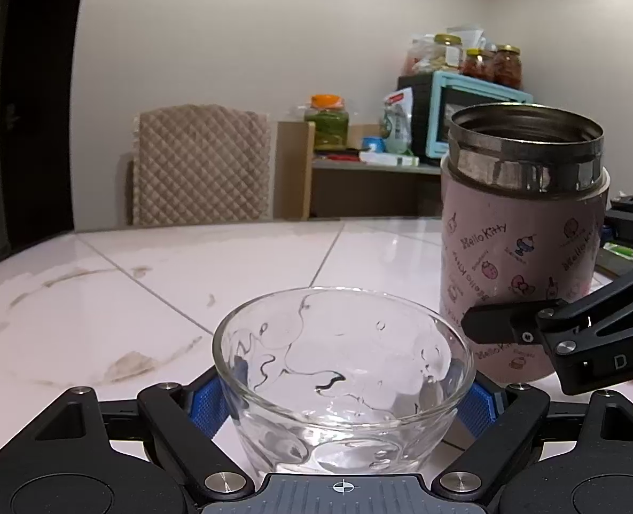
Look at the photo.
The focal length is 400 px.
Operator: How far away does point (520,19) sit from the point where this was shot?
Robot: 121.3 cm
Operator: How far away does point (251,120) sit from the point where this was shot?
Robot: 116.2 cm
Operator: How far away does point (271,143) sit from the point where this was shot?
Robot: 132.0 cm
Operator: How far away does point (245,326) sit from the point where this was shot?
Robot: 13.2 cm
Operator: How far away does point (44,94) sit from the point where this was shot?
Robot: 207.5 cm
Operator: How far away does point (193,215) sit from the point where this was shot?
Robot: 116.1 cm
